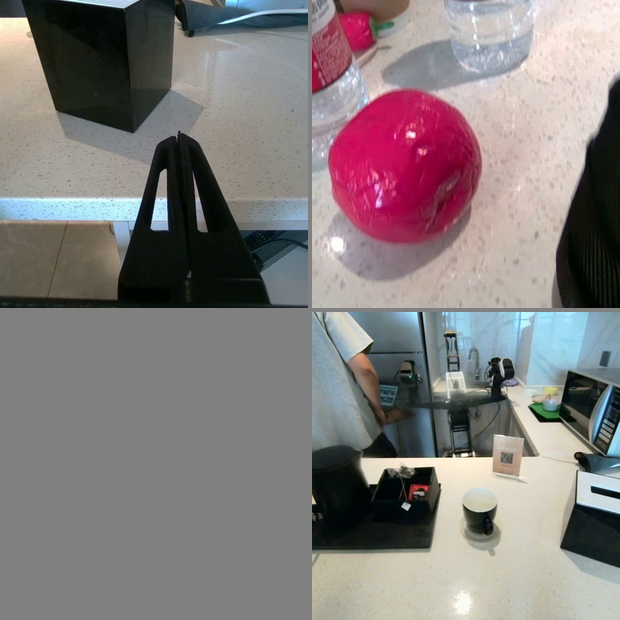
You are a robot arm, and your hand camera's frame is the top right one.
Can you tell how far the red apple at 403,165 is from the camera? Use centimetres. Number only.
=> 19.3
How far does the spot at 576,100 lie from the point of view of this shot? Use centimetres. Number only.
=> 29.8
What's the camera's distance to the spot at 573,158? Use centimetres. Number only.
=> 26.4
Under 13 centimeters from the camera, the spot at 388,106? Return a boolean.
=> False
Which of the spot at 382,43 and the spot at 534,213 is the camera farther from?
=> spot at 382,43
the depth at the spot at 439,36? Use centimetres. Number only.
=> 37.7
Give me the range from the camera to the spot at 391,292. Use centimetres. Number only.
=> 21.8
